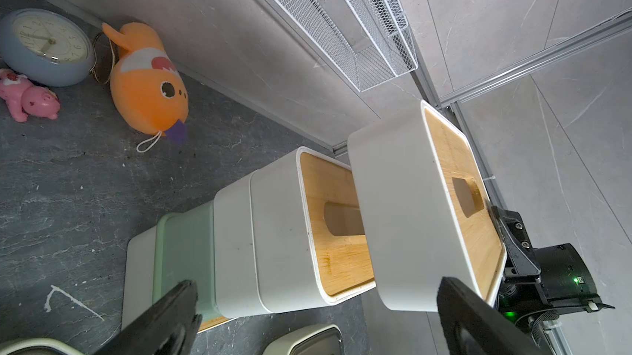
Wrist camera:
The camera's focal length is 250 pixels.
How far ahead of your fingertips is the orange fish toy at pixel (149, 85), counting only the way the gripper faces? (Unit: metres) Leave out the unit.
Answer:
0.294
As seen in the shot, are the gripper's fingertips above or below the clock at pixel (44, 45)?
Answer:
below
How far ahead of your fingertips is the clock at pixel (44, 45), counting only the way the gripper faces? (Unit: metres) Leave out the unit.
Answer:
0.270
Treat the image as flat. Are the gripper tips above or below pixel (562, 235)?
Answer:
below
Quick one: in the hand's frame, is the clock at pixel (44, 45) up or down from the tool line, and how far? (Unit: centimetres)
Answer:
6.3 up
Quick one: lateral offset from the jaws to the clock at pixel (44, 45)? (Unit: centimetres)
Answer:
34.1 to the left
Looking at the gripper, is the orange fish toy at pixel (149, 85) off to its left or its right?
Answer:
left
